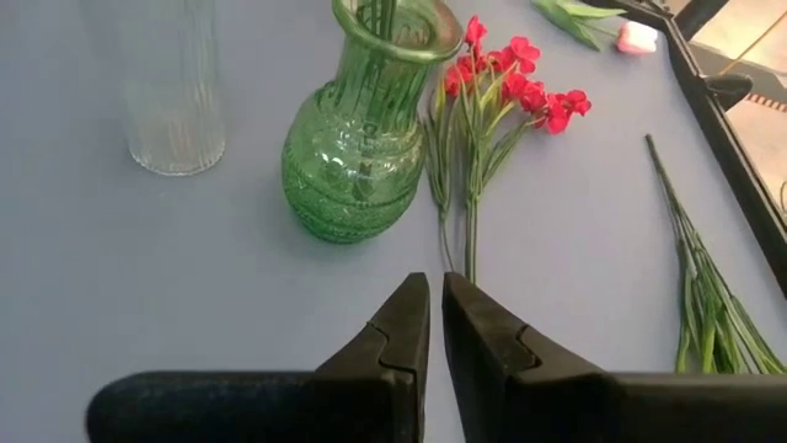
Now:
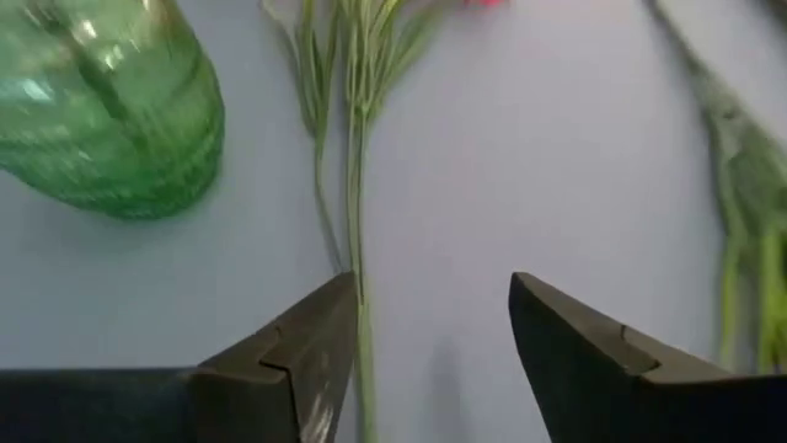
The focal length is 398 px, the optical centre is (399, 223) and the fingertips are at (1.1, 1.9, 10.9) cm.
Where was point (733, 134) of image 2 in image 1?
[696, 263]
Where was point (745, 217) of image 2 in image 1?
[697, 319]
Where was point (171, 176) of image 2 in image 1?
[362, 231]
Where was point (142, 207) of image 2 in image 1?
[334, 236]
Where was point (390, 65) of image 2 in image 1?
[490, 168]
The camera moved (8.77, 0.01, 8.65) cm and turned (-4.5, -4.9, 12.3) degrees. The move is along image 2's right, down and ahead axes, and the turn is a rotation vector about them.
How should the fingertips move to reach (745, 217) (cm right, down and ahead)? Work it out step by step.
Same point in image 1: (697, 319)
Lens distortion: small, but the point shifts too little to triangulate reliably
Depth by eye ≈ 18.5 cm
Right of the camera ≈ 16.3 cm
Down from the camera ≈ -0.3 cm
From the fingertips = (right, down, depth) - fingertips = (16.3, -0.3, 18.5) - (1.1, 1.9, 10.9) = (15.2, -2.2, 7.6) cm
Between the fingers? no
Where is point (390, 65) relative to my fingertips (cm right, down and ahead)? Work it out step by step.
Same point in image 1: (490, 168)
Lens distortion: small
Corrected for the turn = (490, 168) rotated by (4.5, 4.9, -12.3) degrees = (510, 112)
Parallax in x = 510 - 390 = 120 px
Pixels from centre = 510 - 399 = 111 px
Depth = (focal length · move right - pixels from centre · move ahead) / parallax = (398 · 8.77 - 111 · 8.65) / 120 = (3490.46 - 960.15) / 120 = 2530.31 / 120 = 21.1 cm
Right of the camera = (x - centre x) · depth / focal length = (390 - 399) · 21.1 / 398 = -0.5 cm
Down from the camera = (y - centre y) · depth / focal length = (65 - 223) · 21.1 / 398 = -8.4 cm
From the fingertips = (right, down, depth) - fingertips = (-0.5, -8.4, 21.1) - (1.1, 1.9, 10.9) = (-1.6, -10.3, 10.2) cm
Between the fingers? no
